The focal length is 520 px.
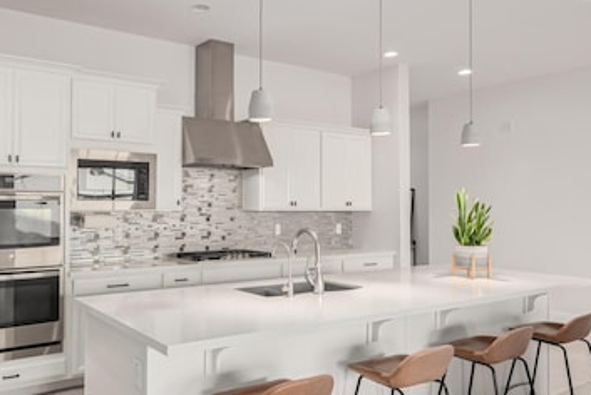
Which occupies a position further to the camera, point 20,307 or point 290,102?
point 290,102

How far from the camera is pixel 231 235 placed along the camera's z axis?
5.26 metres

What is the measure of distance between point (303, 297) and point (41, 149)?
7.16 ft

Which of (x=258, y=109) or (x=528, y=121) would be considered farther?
(x=528, y=121)

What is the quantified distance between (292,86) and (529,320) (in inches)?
132

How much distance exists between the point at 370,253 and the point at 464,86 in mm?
2757

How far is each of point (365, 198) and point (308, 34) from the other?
2079 mm

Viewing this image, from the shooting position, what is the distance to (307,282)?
130 inches

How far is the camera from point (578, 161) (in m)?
6.42

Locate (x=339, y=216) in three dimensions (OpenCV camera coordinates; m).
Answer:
(0.48, 0.23, 6.37)

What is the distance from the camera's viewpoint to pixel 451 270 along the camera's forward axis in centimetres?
400

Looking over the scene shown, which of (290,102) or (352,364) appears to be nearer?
(352,364)

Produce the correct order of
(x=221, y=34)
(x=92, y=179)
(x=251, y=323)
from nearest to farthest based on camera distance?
(x=251, y=323) → (x=92, y=179) → (x=221, y=34)

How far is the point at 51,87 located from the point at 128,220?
4.42 ft

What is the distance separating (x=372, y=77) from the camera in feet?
20.7

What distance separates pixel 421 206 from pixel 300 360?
6025 mm

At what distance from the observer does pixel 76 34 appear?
4.25 m

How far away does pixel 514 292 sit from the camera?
3.21 m

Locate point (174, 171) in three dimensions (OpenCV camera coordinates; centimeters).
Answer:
(-106, -23, 446)

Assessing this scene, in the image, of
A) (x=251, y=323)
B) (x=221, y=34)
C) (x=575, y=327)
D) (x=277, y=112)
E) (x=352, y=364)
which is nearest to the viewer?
(x=251, y=323)

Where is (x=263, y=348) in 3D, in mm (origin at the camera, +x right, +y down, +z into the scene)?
(-152, 685, 2365)

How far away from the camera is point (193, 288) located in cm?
295

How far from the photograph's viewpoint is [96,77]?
390 centimetres
